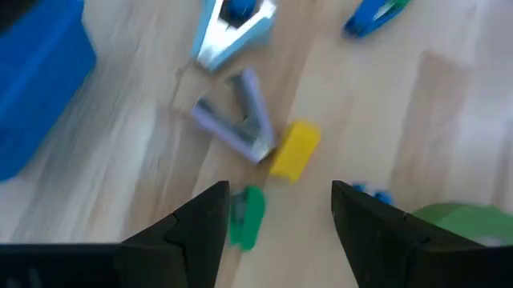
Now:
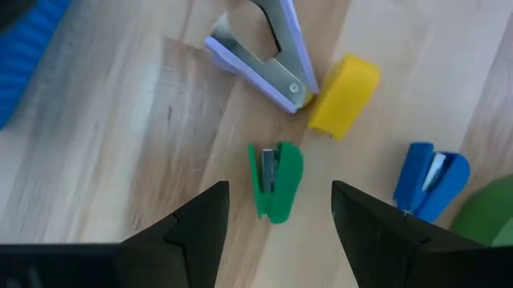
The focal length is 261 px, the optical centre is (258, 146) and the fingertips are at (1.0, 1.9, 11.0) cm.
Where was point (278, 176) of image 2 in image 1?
[246, 213]
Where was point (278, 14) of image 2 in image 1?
[247, 90]
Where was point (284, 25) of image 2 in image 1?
[251, 98]
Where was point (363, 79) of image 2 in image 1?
[308, 137]
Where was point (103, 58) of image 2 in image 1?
[107, 119]
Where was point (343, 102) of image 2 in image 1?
[294, 154]
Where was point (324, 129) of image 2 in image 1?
[281, 174]
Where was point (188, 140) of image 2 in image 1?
[174, 184]
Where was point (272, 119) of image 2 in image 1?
[241, 168]
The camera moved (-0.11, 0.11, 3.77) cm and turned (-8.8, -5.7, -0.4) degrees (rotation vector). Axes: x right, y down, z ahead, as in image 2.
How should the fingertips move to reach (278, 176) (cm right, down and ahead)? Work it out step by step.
Match in image 1: (246, 213)
Lens distortion: small
With the camera's turn undone = (246, 213) rotated by (8.8, 5.7, 0.4) degrees = (272, 172)
Shift in x = 272 − 278 = -6 px, too small to triangulate
Estimated depth ≈ 12.1 cm
Right of the camera = (x − centre x) × depth / focal length = (278 − 258) × 12.1 / 261 = 0.9 cm
Down from the camera = (y − centre y) × depth / focal length = (176 − 146) × 12.1 / 261 = 1.4 cm
Offset = (right, down, depth) − fingertips = (0.9, 1.4, 12.1) − (1.0, 1.9, 11.0) = (-0.1, -0.5, 1.1) cm
Between the fingers? maybe
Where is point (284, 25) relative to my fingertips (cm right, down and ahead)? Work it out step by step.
Match in image 1: (251, 98)
Lens distortion: small
With the camera's turn undone = (251, 98) rotated by (8.8, 5.7, 0.4) degrees = (278, 55)
Shift in y = 55 − 25 = 30 px
Pixels from centre = 55 − 146 = -91 px
Depth = (focal length × move down − pixels from centre × move ahead) / shift = (261 × 0.11 − (-91) × 3.77) / 30 = (28.71 − (-343.07)) / 30 = 371.78 / 30 = 12.4 cm
Right of the camera = (x − centre x) × depth / focal length = (284 − 258) × 12.4 / 261 = 1.2 cm
Down from the camera = (y − centre y) × depth / focal length = (25 − 146) × 12.4 / 261 = -5.7 cm
Offset = (right, down, depth) − fingertips = (1.2, -5.7, 12.4) − (1.0, 1.9, 11.0) = (0.2, -7.6, 1.4) cm
Between the fingers? no
